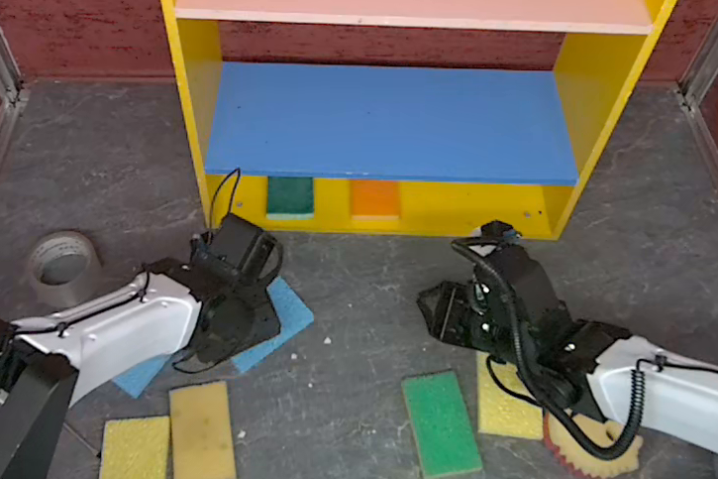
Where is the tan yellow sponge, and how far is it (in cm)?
(200, 417), 85.8 cm
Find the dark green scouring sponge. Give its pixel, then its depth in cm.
(290, 198), 105.6 cm
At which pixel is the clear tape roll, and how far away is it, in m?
(58, 259), 1.011 m
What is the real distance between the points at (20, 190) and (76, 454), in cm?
42.8
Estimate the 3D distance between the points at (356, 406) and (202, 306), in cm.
32.8
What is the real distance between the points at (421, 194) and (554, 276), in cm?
22.0
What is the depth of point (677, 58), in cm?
123.1
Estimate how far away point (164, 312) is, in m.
0.608
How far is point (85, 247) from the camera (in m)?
0.990
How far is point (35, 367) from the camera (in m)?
0.464
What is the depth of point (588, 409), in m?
0.642
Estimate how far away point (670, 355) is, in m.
0.588
